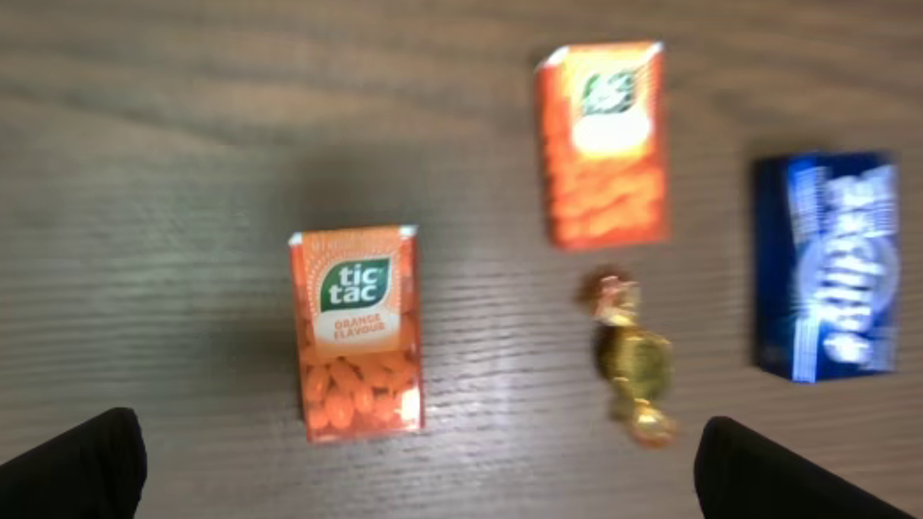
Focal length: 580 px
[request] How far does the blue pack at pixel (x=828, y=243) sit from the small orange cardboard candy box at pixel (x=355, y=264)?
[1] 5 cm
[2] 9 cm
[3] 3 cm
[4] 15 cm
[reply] 4
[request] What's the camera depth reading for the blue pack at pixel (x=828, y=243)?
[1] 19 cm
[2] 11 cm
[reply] 1
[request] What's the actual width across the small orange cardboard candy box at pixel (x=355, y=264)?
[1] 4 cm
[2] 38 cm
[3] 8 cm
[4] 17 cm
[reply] 1
